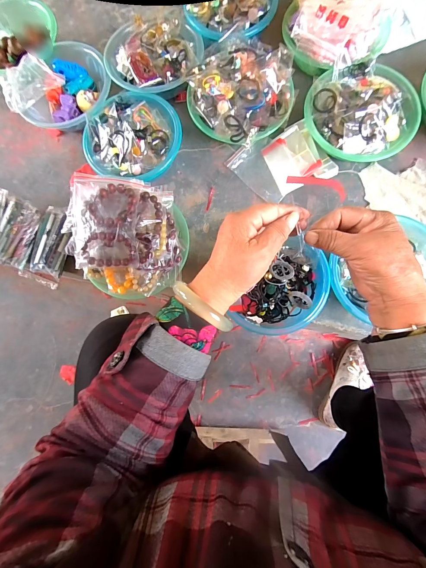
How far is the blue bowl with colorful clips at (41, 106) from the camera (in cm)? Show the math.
Endpoints: (87, 44), (46, 128)
Actual size ≈ 23.6 cm
Size in the image = √((87 - 46)² + (128 - 44)²) = 93 px
Focal length ≈ 260 px
Distance = focal length × actual size / size in the image = 260 × 23.6 / 93 = 66.0 cm
